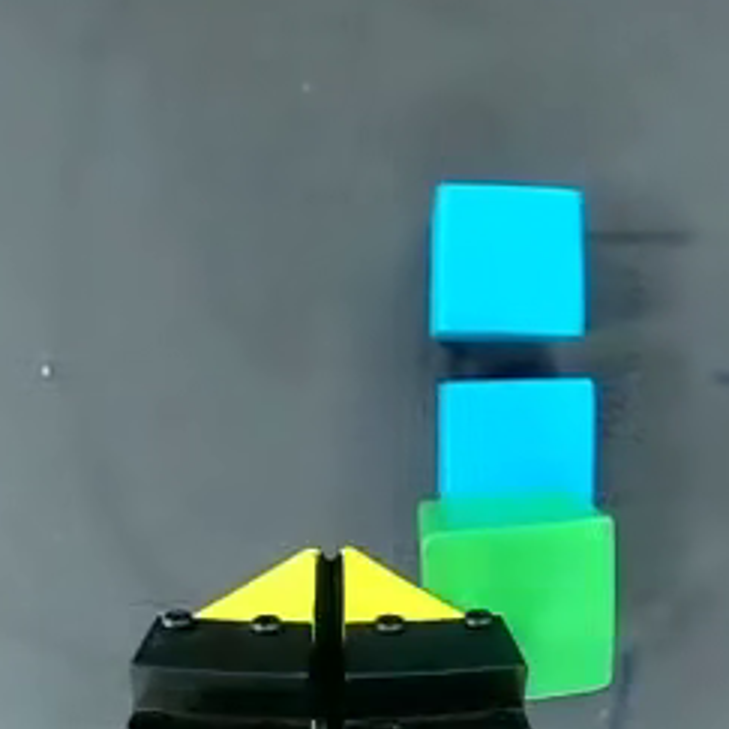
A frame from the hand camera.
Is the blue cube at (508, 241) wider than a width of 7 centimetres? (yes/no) no
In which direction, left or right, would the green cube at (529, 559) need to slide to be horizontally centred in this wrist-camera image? left
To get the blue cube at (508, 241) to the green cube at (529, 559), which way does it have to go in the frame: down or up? down
